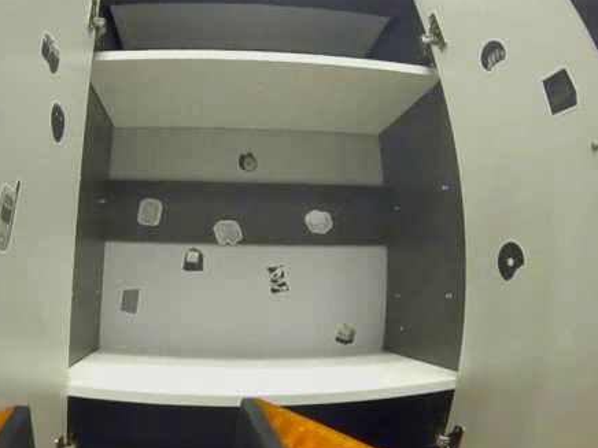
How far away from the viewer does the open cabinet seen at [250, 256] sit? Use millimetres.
Roughly 718 mm.

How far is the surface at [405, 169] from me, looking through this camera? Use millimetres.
I'd say 682 mm.

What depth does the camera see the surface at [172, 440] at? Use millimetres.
Around 621 mm.

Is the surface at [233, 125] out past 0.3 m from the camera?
Yes

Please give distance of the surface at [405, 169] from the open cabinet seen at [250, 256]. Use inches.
Around 11.7 in.

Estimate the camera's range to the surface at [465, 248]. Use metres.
It's roughly 0.517 m from the lens.

